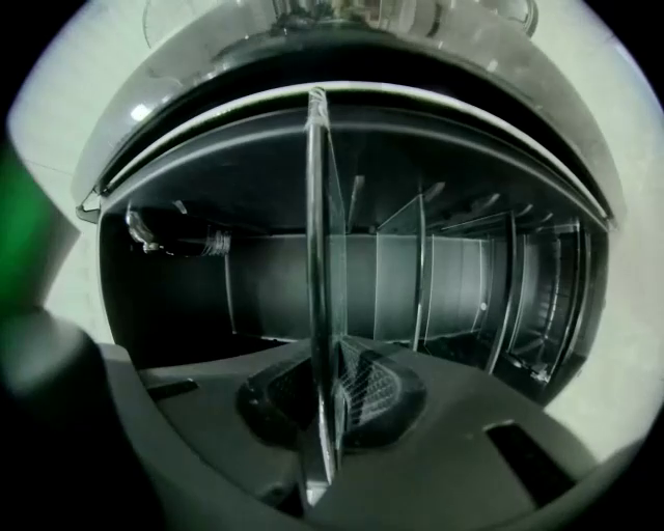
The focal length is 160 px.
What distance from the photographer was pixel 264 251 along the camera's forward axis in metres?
0.386

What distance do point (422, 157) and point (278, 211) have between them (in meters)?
0.177

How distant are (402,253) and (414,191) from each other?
254 millimetres

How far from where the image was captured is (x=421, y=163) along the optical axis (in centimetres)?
8.8

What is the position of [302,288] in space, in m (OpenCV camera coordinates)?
(-0.082, 0.069, 0.385)

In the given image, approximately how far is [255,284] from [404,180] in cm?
40.6

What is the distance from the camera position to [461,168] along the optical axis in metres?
0.082

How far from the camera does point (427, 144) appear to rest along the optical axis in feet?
0.224

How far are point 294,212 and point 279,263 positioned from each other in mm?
216

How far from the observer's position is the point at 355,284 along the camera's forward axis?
1.221ft

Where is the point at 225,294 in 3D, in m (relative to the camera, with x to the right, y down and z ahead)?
(-0.304, 0.091, 0.380)

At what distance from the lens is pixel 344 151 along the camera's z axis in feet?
0.278

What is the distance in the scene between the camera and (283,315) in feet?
1.280

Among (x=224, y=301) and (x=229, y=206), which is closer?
(x=229, y=206)

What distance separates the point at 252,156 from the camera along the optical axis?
83 mm

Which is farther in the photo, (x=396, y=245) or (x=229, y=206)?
(x=396, y=245)

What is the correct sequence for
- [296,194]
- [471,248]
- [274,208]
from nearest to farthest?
[296,194]
[274,208]
[471,248]
